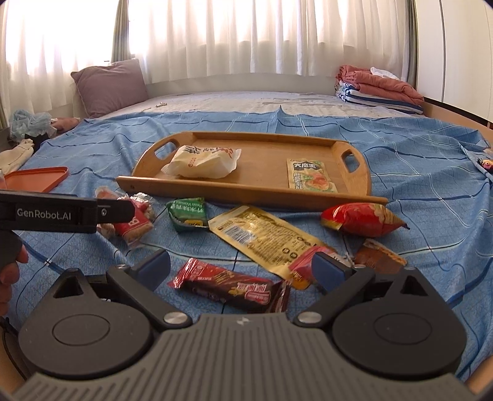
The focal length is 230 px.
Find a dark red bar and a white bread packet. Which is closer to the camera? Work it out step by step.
Dark red bar: pixel (231, 287), depth ~ 16.3 cm
White bread packet: pixel (204, 162), depth ~ 31.6 cm
Compare the depths: 16.3 < 31.6
Closer: dark red bar
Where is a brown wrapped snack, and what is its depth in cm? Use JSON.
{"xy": [380, 252], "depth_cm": 18.3}
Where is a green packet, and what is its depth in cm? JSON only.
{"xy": [188, 212], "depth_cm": 24.5}
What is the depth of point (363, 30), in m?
1.22
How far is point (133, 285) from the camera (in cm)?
7.1
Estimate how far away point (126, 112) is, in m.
1.16
